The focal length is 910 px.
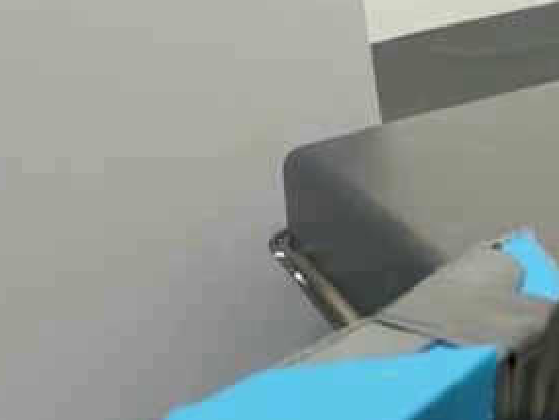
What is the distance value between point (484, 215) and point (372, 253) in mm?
45

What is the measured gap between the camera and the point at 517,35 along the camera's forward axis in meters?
1.073

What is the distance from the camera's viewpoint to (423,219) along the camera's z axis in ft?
0.983

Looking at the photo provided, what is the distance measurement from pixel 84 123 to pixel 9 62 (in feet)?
0.124

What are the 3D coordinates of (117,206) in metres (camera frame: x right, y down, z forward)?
(-0.069, -0.002, 0.408)

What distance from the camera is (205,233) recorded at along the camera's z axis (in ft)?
1.396

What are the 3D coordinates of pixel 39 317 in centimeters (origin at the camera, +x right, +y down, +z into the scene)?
(-10.0, 4.5, 40.7)

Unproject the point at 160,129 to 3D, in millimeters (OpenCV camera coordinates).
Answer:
(-51, -35, 406)

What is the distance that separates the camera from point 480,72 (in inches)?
36.83

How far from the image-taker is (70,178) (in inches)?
15.65

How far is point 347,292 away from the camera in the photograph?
34.5cm

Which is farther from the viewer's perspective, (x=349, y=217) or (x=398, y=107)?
(x=398, y=107)

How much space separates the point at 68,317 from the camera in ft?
1.353

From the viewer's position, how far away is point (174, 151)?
1.349 feet

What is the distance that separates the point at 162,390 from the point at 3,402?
0.220 ft

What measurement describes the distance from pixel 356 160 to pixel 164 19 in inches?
4.13

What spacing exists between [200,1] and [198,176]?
78mm

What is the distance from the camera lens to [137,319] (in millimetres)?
424

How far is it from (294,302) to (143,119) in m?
0.118

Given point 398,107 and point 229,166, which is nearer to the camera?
point 229,166
